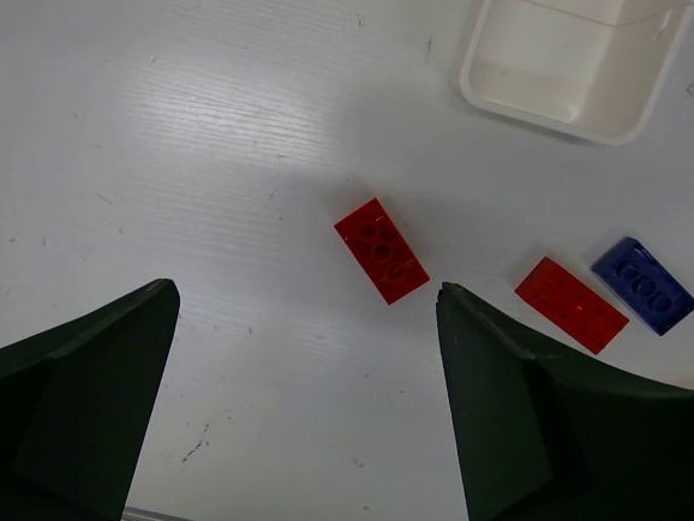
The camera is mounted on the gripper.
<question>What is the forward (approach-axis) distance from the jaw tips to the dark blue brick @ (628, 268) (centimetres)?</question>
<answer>9.7 cm.</answer>
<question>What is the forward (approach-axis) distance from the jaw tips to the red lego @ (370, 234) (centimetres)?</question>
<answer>10.9 cm.</answer>
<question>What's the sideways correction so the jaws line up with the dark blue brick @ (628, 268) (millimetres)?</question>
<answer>206 mm right.</answer>
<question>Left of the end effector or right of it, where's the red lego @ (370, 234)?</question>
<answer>Right.</answer>
